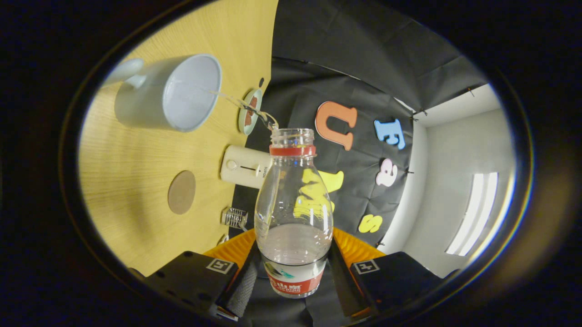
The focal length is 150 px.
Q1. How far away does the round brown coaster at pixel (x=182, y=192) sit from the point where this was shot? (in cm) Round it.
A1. 23

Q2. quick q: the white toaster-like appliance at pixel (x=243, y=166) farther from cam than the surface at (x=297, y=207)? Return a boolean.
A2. True

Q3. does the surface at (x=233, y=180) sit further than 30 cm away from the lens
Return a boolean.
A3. True

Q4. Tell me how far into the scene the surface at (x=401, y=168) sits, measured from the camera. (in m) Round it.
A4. 1.15

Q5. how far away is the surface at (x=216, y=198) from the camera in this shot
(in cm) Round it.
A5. 46

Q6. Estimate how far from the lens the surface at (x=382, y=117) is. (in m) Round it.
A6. 1.05

